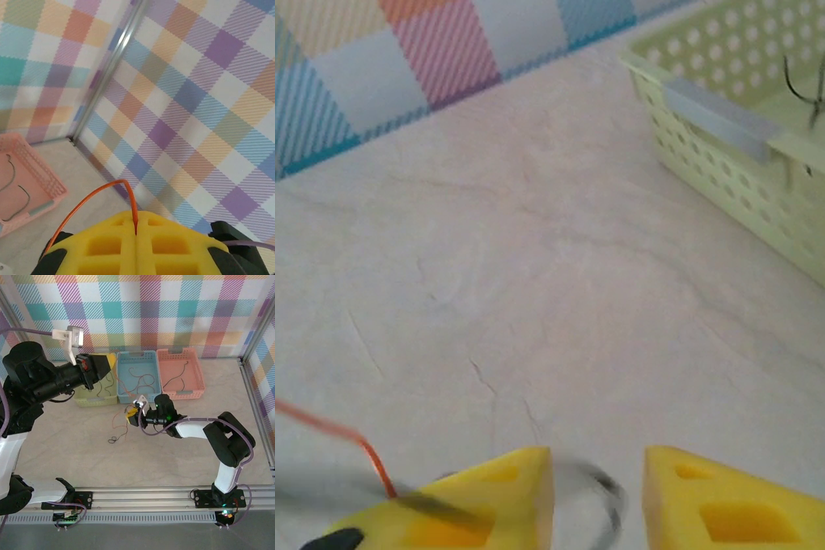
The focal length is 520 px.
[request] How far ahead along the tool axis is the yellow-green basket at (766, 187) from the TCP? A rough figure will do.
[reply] That'd be 171 mm.
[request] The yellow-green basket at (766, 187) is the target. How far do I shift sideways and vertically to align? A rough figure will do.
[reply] Move 83 mm right and 4 mm up to align with the yellow-green basket at (766, 187).
